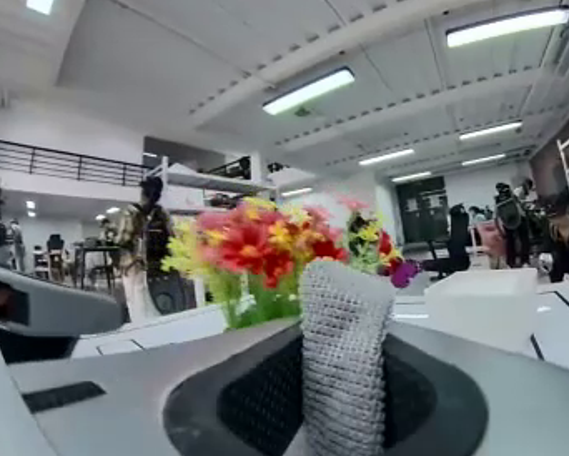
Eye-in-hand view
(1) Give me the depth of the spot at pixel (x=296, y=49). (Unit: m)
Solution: 2.34 m
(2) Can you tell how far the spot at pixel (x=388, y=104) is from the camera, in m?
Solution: 3.55 m
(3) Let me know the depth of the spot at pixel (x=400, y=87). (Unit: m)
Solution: 3.05 m
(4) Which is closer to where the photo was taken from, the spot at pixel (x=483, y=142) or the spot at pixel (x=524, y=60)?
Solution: the spot at pixel (x=524, y=60)
